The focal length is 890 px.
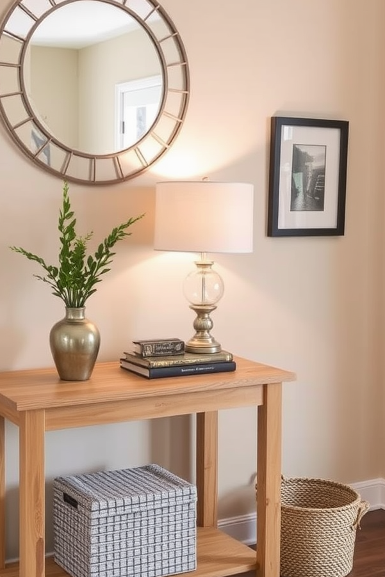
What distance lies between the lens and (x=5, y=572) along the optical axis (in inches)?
105

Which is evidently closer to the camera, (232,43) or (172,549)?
(172,549)

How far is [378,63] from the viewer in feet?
11.8

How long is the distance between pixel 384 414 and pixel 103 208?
1552mm

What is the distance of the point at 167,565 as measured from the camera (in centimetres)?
267

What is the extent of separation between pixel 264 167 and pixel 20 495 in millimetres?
1546

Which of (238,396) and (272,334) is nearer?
(238,396)

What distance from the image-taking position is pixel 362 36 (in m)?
3.53

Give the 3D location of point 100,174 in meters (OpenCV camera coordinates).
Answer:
(-0.30, -0.37, 2.90)

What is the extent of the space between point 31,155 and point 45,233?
10.0 inches

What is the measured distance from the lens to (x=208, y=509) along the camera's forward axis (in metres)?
3.13

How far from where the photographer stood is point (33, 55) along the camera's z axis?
9.01ft

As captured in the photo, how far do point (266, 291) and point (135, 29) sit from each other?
1.06 m

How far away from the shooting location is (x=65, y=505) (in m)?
2.71

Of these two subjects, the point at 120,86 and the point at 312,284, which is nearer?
the point at 120,86

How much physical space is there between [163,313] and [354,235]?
36.6 inches

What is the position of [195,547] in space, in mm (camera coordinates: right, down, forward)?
(9, 787, 2729)

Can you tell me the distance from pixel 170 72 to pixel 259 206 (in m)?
0.61

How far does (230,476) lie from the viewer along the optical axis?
329 cm

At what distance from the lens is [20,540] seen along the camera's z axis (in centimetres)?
239

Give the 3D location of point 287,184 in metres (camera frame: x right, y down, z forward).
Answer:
(0.35, -0.39, 3.34)
